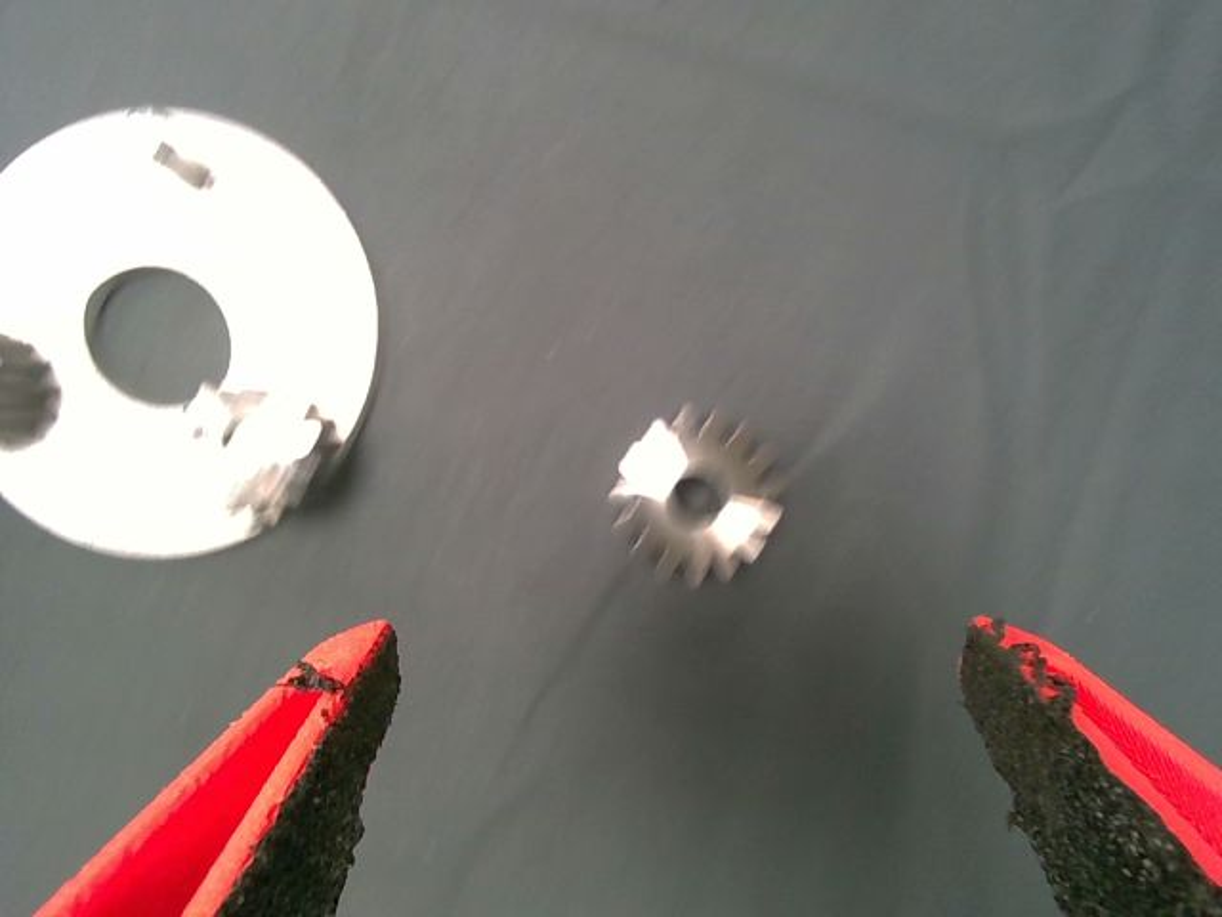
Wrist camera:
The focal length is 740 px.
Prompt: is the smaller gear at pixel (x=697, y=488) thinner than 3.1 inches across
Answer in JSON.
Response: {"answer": true}

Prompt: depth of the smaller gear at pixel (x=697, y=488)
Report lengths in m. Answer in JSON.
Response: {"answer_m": 0.231}

